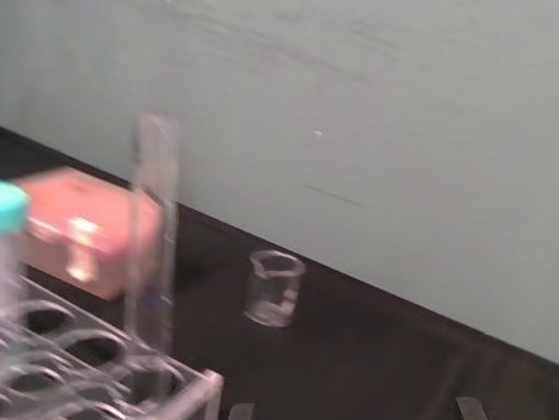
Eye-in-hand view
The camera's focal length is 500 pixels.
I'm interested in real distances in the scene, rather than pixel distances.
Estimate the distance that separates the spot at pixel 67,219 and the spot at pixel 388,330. 27.2 centimeters
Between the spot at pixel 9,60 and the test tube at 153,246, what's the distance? 105.0 centimeters
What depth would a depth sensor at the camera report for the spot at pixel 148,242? 22.8 centimeters
